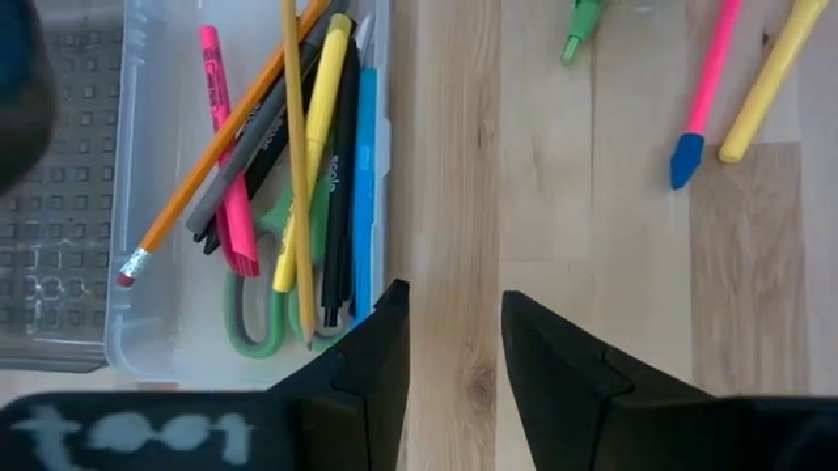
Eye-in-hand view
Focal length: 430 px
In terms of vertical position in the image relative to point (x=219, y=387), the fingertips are further up.
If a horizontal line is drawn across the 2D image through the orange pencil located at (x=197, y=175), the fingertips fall below it.
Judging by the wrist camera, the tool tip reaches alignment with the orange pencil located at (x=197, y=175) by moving up.
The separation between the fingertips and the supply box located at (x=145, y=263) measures 17cm.
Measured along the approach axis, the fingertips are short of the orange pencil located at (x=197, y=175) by 11cm.
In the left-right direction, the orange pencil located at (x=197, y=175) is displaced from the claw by 12cm to the left.
